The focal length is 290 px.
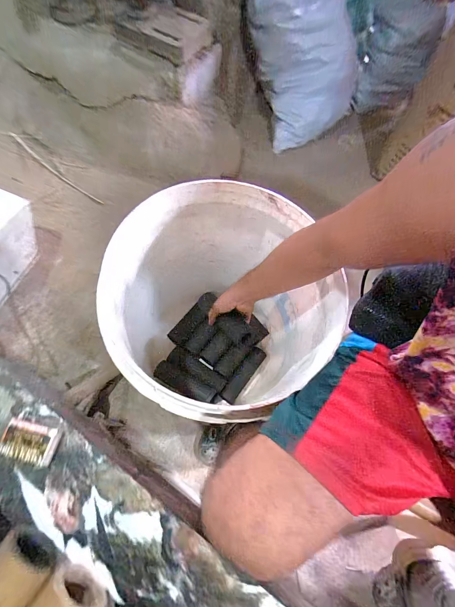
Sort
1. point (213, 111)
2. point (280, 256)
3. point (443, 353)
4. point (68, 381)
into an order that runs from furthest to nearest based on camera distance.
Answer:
1. point (213, 111)
2. point (68, 381)
3. point (280, 256)
4. point (443, 353)

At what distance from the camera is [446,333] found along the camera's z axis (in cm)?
24.4

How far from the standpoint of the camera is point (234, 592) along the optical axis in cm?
28.4

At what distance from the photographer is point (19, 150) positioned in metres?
0.870

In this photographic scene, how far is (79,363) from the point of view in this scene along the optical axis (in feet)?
2.592

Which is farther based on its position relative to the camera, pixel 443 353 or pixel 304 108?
pixel 304 108

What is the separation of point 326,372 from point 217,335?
0.490 meters

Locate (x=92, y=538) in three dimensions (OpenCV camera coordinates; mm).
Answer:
(-139, 242, 295)

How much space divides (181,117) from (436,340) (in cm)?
96.5

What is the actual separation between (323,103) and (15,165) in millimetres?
1120

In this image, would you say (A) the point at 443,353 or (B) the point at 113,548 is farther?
(B) the point at 113,548

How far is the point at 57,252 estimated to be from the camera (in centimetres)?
84.2

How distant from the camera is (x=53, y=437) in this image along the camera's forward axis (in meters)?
0.317

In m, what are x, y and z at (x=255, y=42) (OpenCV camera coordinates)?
(0.092, -0.870, 1.010)

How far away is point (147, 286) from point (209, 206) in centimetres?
27.8

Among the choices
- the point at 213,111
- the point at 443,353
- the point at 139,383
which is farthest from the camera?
the point at 213,111

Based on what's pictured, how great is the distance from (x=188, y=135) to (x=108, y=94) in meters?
0.256

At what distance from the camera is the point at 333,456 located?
12.09 inches

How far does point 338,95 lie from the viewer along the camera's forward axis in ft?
3.993

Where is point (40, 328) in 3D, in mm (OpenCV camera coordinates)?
(-493, 68, 767)

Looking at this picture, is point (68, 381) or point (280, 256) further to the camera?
point (68, 381)

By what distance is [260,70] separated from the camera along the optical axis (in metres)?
1.114

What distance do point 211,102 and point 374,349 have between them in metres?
1.006
